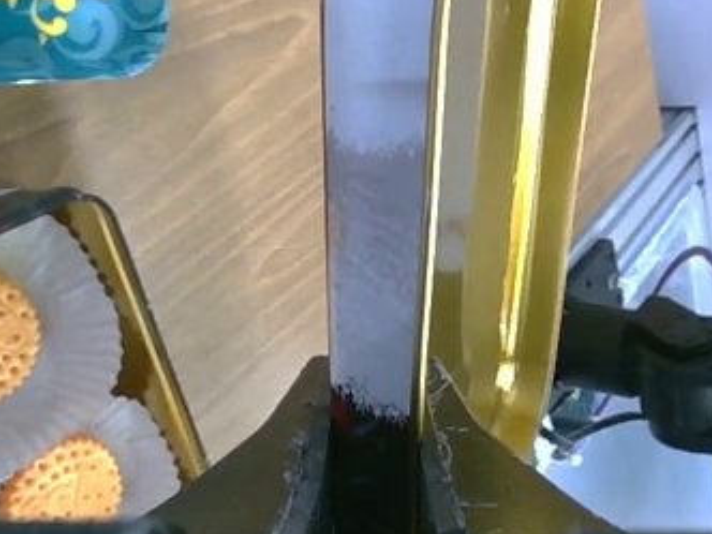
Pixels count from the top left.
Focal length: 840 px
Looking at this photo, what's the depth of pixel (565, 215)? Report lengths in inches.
It's 9.0 in away.
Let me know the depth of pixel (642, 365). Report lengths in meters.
Close to 0.537 m.
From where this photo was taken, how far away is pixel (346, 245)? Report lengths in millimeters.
Close to 103 mm.
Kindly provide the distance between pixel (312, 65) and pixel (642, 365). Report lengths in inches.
approx 11.4 in
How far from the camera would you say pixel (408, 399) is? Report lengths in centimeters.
Estimated at 10.6 cm.
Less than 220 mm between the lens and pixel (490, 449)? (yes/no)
yes
